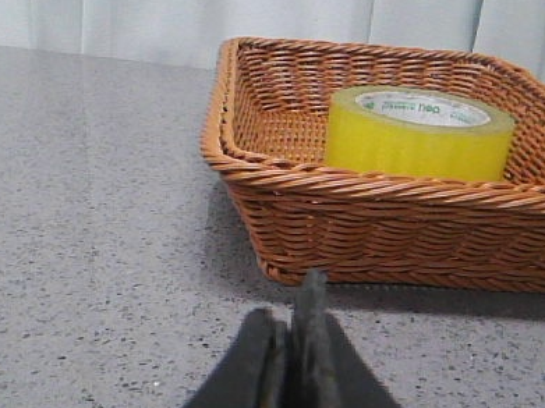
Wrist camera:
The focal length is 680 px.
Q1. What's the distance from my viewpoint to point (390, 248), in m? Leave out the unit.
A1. 0.309

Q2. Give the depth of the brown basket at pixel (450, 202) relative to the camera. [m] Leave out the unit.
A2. 0.279

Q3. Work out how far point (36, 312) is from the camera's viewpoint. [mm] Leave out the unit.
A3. 290

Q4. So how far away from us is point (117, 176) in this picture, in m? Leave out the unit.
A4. 0.442

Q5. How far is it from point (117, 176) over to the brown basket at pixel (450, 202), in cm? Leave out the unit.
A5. 23.8

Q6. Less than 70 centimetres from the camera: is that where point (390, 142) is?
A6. yes

